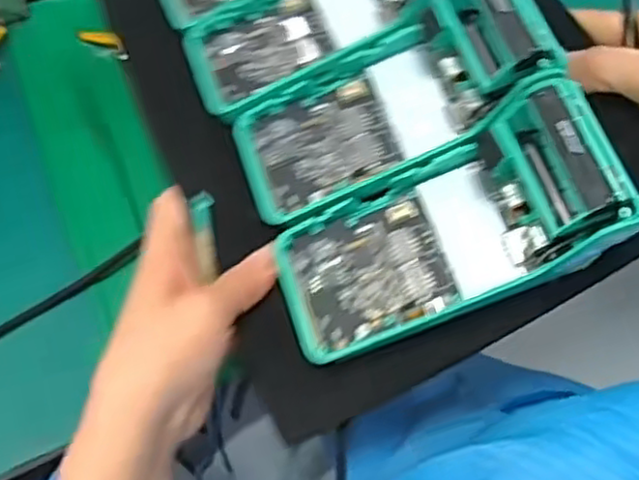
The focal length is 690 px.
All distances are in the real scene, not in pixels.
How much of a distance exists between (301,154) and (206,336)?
0.11 meters

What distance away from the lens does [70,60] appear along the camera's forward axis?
49.6 centimetres

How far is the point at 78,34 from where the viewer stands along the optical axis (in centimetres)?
49.9

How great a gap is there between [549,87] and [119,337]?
0.23 m

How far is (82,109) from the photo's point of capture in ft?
1.59

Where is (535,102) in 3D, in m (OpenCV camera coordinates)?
(0.099, -0.063, 0.308)

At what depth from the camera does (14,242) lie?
0.46 m

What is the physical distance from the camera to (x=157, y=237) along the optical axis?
371 mm

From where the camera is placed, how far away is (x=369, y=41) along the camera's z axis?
389 mm

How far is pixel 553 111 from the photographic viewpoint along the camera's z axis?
0.990 ft

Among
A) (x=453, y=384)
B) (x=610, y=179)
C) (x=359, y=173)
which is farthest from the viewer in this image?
(x=453, y=384)

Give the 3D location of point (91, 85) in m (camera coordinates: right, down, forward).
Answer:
(-0.161, -0.110, 0.489)

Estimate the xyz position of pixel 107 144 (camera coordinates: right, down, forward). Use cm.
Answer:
(-14.4, -6.6, 47.4)

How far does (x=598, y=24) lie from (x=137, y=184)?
30.1 cm

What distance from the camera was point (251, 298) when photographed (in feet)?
1.21

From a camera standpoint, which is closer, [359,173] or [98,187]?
[359,173]

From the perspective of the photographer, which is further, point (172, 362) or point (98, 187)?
point (98, 187)

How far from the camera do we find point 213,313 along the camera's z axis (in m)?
0.36

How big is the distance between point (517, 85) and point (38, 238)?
12.43 inches

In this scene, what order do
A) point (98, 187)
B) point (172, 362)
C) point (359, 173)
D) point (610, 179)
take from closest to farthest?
point (610, 179)
point (172, 362)
point (359, 173)
point (98, 187)

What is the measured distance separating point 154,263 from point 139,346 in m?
0.04

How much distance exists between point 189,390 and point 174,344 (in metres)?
0.03
